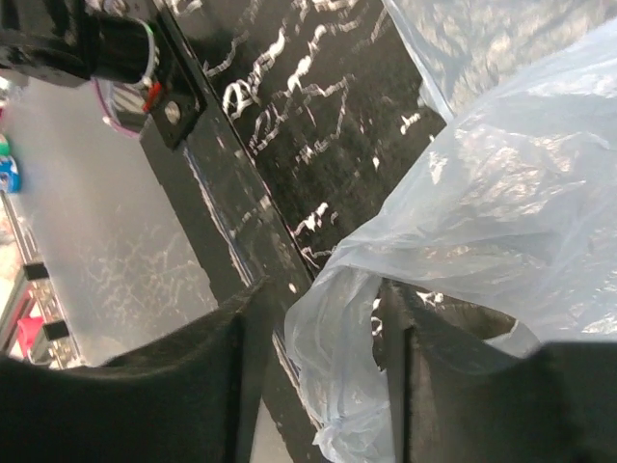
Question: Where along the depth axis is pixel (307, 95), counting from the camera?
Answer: Around 12.5 in.

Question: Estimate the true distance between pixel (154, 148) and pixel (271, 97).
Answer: Around 7.2 in.

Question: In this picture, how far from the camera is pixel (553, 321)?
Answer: Around 7.8 in.

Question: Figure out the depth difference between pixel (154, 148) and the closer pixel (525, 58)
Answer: Around 9.9 in.

